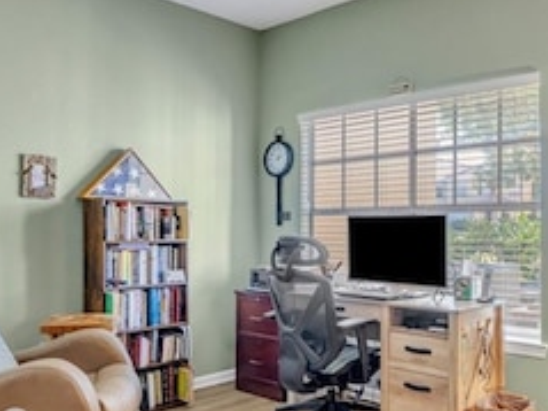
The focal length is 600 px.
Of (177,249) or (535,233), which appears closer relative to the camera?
(535,233)

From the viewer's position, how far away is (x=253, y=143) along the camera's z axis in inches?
188

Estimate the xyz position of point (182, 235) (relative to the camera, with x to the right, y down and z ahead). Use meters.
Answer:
(-0.60, 0.21, 4.06)

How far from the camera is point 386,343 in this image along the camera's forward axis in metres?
3.12

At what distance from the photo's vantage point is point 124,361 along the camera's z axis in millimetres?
2854

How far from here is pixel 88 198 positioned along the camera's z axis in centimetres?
372

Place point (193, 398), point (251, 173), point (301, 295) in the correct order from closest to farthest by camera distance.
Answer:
1. point (301, 295)
2. point (193, 398)
3. point (251, 173)

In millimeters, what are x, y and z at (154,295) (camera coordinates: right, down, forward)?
(-753, 582, 3866)

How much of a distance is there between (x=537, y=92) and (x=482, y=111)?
0.35 metres

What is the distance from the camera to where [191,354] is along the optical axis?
412cm

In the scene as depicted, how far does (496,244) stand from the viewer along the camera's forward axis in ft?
11.1

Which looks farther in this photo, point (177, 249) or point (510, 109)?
point (177, 249)

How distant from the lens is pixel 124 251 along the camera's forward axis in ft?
12.3

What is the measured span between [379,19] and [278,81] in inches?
39.4

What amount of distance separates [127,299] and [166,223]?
0.57m

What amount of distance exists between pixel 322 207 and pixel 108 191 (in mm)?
1515

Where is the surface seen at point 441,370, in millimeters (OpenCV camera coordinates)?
(841, 824, 2887)

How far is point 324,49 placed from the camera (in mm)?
4347

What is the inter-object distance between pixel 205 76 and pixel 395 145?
151cm

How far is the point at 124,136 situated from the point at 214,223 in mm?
923

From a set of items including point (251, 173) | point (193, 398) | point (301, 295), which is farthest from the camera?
point (251, 173)

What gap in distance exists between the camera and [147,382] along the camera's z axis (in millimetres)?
3718

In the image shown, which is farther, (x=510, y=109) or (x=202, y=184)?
(x=202, y=184)
